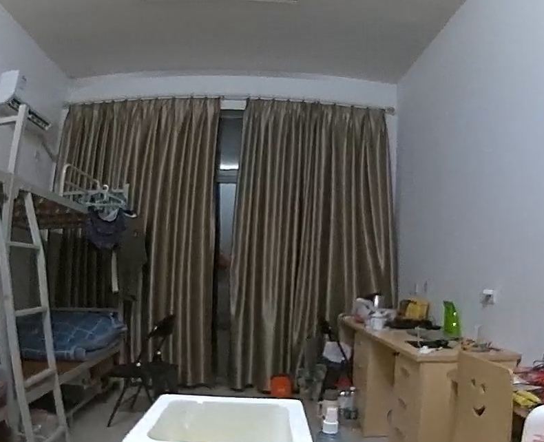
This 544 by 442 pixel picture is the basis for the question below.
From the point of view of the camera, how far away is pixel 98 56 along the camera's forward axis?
365.5 cm

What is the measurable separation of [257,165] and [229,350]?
168.9 cm

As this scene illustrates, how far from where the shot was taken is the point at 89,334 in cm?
299.1

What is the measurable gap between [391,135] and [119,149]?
2603 millimetres

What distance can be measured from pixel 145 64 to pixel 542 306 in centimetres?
390.1

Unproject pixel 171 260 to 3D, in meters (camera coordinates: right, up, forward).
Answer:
(-0.905, -0.328, 3.737)

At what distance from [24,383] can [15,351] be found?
0.144 metres

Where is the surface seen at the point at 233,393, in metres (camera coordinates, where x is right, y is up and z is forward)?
(-0.360, -1.496, 3.508)

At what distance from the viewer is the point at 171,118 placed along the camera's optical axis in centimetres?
393.8

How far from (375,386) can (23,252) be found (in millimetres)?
3160

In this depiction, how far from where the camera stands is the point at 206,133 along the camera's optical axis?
3.932 m

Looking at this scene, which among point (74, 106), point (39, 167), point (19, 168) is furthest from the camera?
point (74, 106)

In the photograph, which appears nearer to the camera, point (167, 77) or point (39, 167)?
point (39, 167)

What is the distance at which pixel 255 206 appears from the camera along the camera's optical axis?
3.812 metres

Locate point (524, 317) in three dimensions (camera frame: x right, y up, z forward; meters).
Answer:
(1.203, -0.414, 1.734)

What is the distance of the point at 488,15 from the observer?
225.8 cm

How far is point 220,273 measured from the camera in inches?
156.09

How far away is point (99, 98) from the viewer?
3.978 meters

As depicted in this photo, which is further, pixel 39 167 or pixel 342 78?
pixel 342 78

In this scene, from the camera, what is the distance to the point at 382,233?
381.4 cm

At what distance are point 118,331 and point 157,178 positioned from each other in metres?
1.404

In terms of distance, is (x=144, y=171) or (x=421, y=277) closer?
(x=421, y=277)

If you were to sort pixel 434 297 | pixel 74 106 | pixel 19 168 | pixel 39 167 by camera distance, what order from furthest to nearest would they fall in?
pixel 74 106 → pixel 39 167 → pixel 19 168 → pixel 434 297
